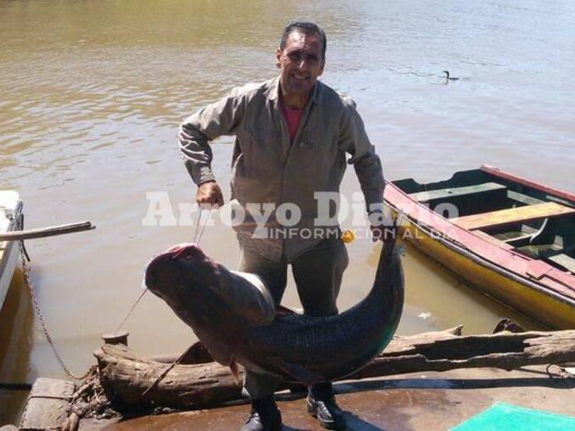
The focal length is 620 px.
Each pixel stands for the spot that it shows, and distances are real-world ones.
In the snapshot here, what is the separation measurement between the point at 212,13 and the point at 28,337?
2525 centimetres

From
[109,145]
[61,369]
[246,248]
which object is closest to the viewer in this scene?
[246,248]

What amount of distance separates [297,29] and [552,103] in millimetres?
15288

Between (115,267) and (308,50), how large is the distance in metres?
5.73

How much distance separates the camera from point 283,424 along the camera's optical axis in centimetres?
364

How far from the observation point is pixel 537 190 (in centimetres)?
822

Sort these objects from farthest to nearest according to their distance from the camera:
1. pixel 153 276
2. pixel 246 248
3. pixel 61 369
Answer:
1. pixel 61 369
2. pixel 246 248
3. pixel 153 276

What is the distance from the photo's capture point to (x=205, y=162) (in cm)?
325

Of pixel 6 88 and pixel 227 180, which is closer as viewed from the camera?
pixel 227 180

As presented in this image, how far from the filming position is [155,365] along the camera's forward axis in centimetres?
402

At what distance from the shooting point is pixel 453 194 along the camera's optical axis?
824 centimetres

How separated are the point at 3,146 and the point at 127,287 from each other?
19.5 feet

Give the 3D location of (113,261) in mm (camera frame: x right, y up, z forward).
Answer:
(-2268, -601, 8133)

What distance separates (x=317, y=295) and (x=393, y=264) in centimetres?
54

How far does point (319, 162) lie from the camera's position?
3.23 meters

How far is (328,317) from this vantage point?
10.5ft

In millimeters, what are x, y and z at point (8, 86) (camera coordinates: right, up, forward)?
(-7184, 3316, 16117)

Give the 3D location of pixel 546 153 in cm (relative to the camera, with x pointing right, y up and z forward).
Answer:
(533, 127, 1264)

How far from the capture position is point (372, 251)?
337 inches

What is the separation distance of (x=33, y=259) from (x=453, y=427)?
6235mm

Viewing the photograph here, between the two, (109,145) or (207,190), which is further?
(109,145)

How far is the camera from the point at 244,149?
3.26m

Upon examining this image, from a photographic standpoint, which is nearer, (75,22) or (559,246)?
(559,246)
